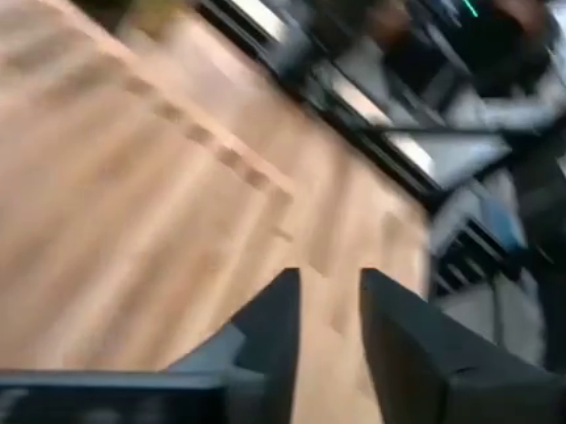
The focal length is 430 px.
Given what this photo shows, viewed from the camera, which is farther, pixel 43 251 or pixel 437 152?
pixel 437 152

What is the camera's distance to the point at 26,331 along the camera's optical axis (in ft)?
0.651

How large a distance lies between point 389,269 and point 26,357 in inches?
21.88

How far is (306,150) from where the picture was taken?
695 millimetres

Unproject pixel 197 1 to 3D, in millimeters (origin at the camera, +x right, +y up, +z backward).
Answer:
(-140, 347, -706)

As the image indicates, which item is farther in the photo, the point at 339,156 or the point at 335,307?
the point at 339,156

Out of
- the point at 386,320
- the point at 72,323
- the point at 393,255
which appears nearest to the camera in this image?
the point at 386,320

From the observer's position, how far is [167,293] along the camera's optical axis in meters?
0.247

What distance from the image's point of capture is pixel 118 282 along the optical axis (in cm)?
23.4

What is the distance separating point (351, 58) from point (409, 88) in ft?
4.947

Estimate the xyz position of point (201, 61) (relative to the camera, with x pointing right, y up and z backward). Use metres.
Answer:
(-0.122, 0.228, -0.647)

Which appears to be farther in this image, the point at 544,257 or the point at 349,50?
the point at 544,257

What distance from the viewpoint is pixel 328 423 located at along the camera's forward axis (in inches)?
18.39

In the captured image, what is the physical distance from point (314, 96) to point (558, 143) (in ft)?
1.384

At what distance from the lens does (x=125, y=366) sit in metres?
0.215

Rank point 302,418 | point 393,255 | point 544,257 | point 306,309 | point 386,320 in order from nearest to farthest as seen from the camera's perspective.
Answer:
1. point 386,320
2. point 302,418
3. point 306,309
4. point 393,255
5. point 544,257

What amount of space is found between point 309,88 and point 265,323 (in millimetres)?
725

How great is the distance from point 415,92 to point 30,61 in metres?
2.067

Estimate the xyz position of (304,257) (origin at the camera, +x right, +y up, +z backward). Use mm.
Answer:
(29, -62, -571)

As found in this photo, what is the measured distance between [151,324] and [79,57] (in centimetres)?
19.0

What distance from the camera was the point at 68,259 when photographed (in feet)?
0.738

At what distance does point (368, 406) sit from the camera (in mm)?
509

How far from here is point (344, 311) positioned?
56.5 centimetres
